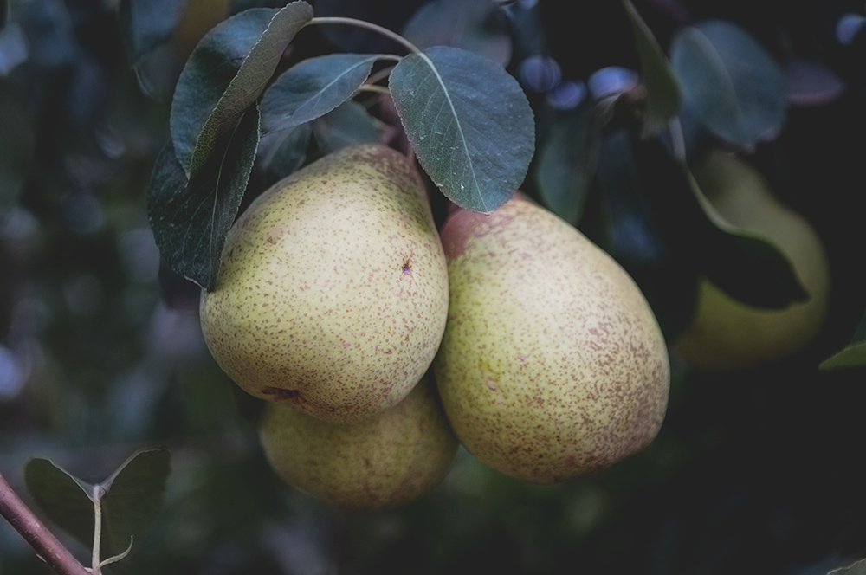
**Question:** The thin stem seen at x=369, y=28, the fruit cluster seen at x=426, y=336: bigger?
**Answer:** Physically, out of the fruit cluster seen at x=426, y=336 and the thin stem seen at x=369, y=28, the larger is the fruit cluster.

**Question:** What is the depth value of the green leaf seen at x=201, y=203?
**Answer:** The green leaf seen at x=201, y=203 appears at a camera distance of 33.6 cm.

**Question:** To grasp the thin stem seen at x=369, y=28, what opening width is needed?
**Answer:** The true width of the thin stem seen at x=369, y=28 is 0.2 cm.

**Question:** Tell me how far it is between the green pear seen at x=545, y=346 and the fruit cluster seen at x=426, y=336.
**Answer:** The distance of the green pear seen at x=545, y=346 from the fruit cluster seen at x=426, y=336 is about 3.6 cm.

